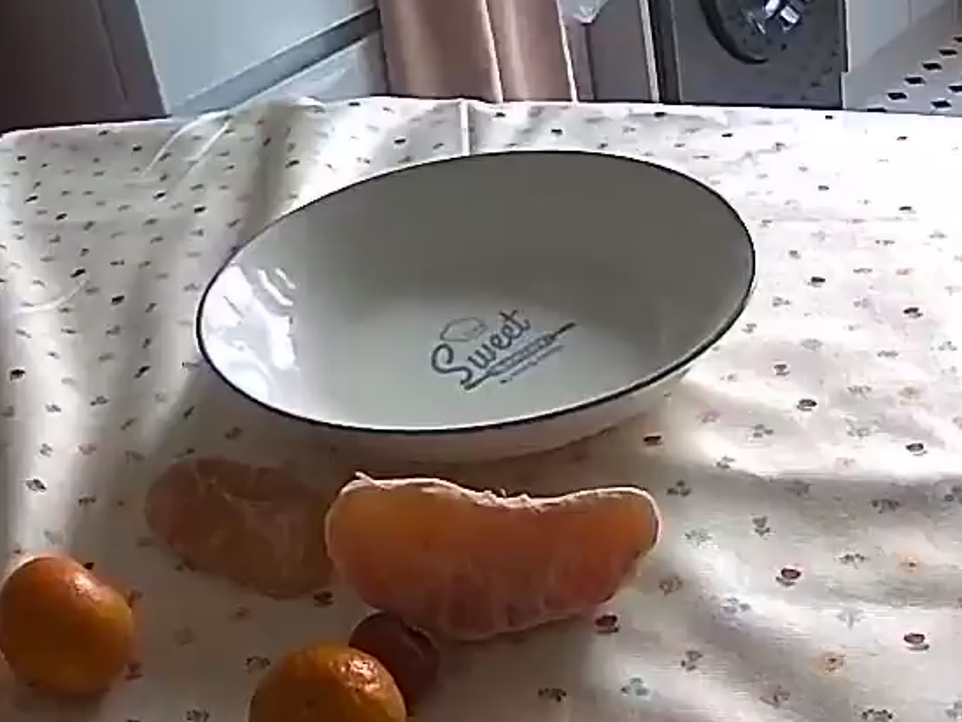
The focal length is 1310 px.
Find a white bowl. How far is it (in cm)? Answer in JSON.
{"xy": [503, 304], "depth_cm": 52.0}
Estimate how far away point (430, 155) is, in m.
0.671
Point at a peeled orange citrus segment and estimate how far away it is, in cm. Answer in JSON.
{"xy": [473, 563], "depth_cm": 36.0}
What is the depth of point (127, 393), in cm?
51.8
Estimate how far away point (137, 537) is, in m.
0.443
